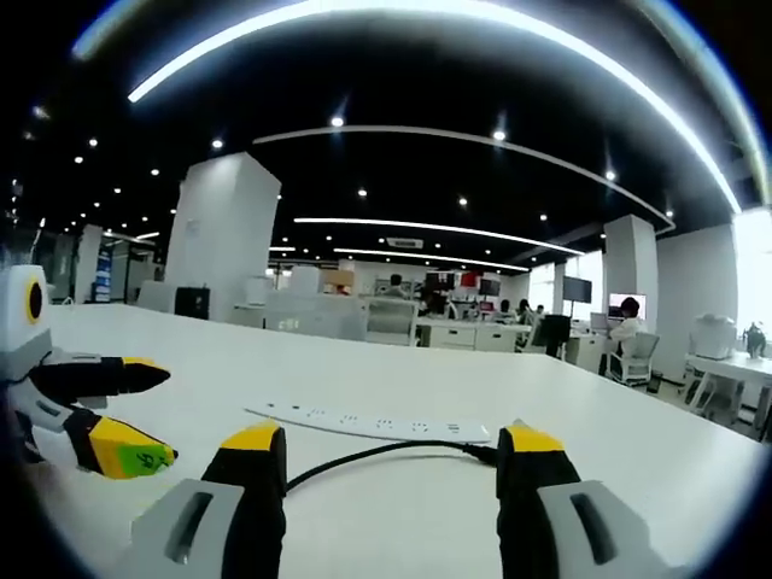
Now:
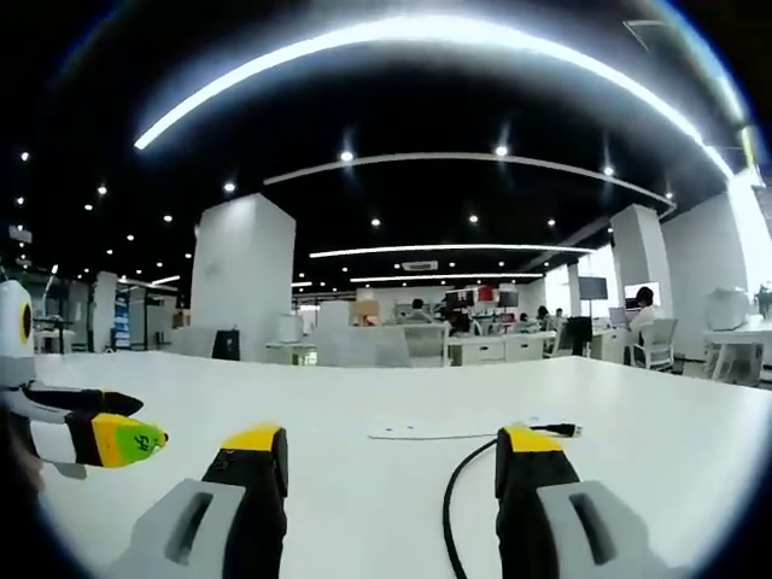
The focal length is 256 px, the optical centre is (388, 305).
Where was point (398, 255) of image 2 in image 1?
[384, 229]
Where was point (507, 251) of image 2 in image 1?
[495, 240]
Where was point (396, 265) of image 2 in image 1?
[380, 240]
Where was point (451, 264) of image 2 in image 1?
[437, 245]
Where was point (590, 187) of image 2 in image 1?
[588, 188]
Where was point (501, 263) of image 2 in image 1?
[487, 251]
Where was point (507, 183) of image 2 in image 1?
[501, 171]
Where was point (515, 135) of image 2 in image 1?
[514, 122]
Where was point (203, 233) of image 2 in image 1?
[187, 189]
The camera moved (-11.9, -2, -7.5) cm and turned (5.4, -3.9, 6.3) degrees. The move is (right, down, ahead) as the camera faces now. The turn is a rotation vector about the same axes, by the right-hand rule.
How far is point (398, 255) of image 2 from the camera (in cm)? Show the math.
Same point in image 1: (384, 229)
Lens distortion: small
Without the rotation = (384, 229) rotated by (-5.4, 3.9, -6.3) degrees = (394, 254)
Parallax in x = 394 − 398 = -4 px, too small to triangulate
Depth by eye ≈ 512.6 cm
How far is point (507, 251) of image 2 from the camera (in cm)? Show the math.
Same point in image 1: (495, 240)
Lens distortion: too large to triangulate
Depth by eye ≈ 490.9 cm
